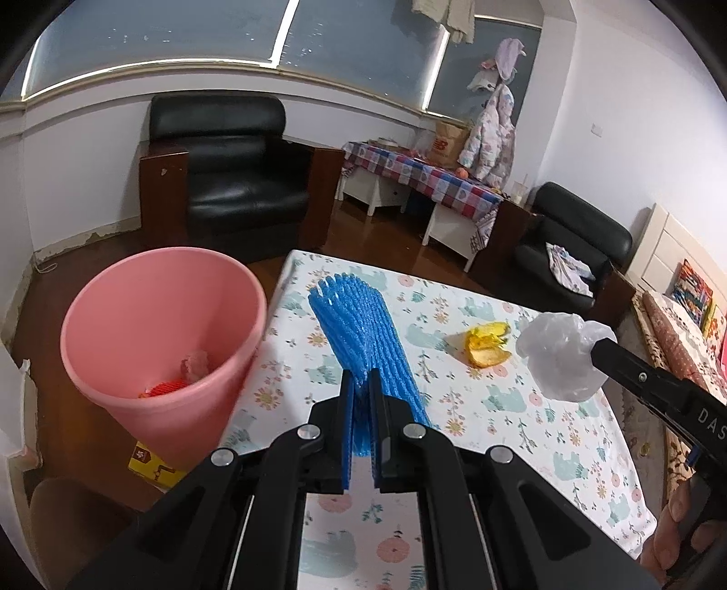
- the black armchair at (231, 173) camera depth: 1183 mm
- farther from viewpoint the table at (567, 436) vs the pink bin at (159, 345): the pink bin
- real distance the table at (567, 436) to the pink bin at (159, 345): 556 mm
